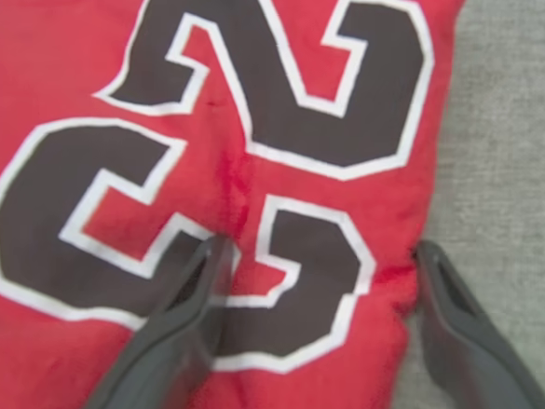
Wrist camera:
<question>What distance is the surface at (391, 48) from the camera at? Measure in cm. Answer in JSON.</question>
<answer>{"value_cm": 9.7}</answer>
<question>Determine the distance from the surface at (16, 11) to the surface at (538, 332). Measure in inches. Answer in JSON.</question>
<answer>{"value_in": 6.6}</answer>
